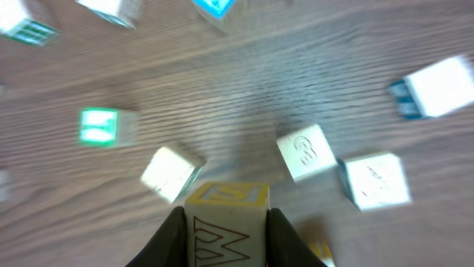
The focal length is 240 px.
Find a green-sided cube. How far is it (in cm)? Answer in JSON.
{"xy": [109, 124], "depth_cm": 18.6}
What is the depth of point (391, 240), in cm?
17.9
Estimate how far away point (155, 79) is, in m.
0.213
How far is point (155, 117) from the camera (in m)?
0.213
